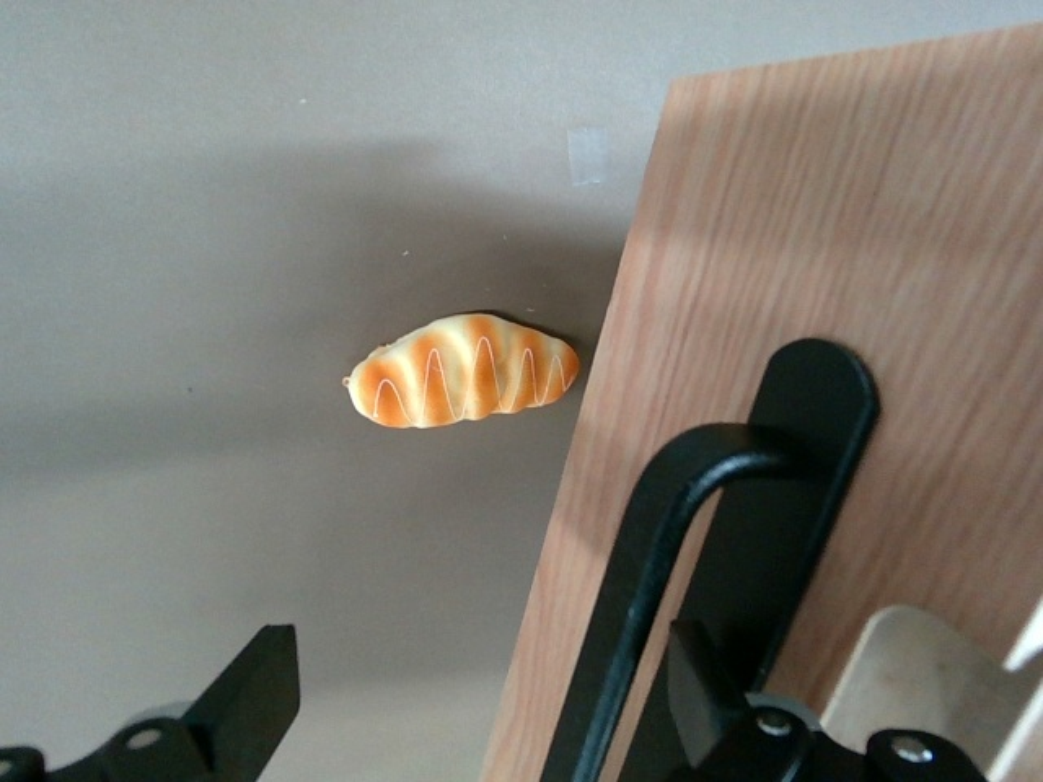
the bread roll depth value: 0.35 m
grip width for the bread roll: 0.06 m
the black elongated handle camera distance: 0.15 m
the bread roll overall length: 0.13 m
